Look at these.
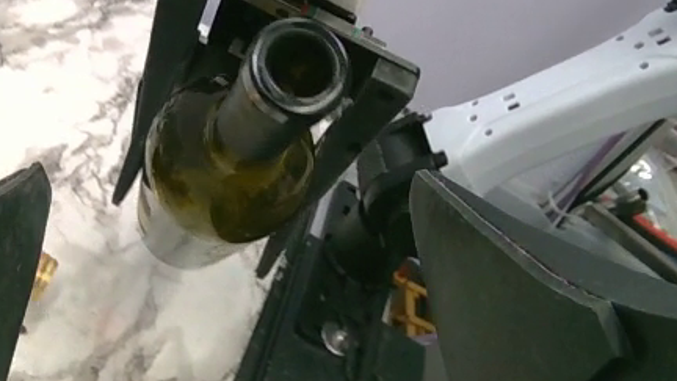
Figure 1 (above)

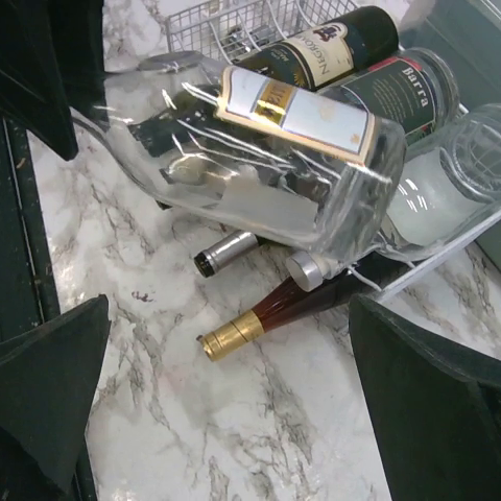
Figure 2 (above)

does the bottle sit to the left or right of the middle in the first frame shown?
left

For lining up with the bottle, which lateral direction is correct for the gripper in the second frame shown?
right

